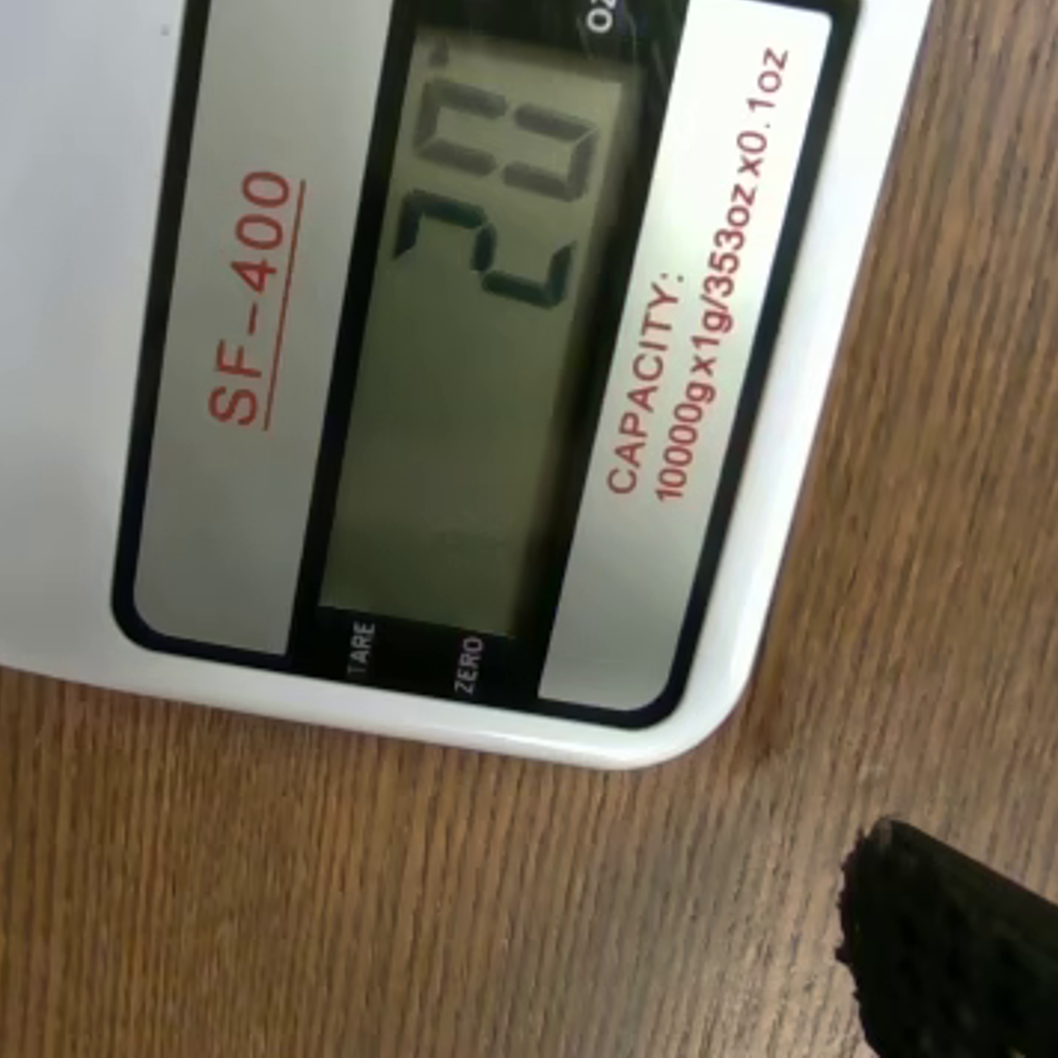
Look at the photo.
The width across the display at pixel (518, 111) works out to 20 millimetres.
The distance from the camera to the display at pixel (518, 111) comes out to 83 millimetres.
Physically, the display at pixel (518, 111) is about 52 millimetres in length.
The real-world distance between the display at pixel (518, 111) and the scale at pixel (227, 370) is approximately 34 millimetres.
